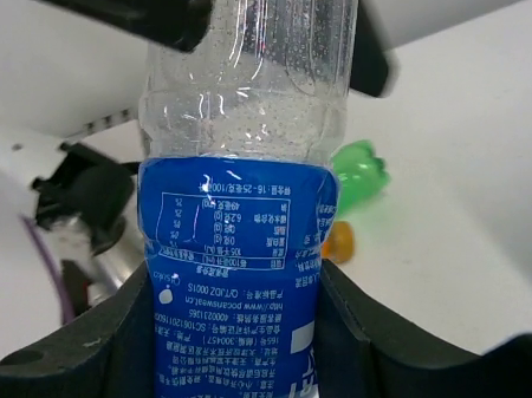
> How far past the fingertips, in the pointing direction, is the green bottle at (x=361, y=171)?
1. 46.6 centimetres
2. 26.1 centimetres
2
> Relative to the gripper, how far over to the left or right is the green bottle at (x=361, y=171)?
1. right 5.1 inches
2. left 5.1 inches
1
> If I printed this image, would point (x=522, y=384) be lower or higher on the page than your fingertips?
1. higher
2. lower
2
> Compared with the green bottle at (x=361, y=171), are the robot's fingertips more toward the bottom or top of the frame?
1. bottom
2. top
1
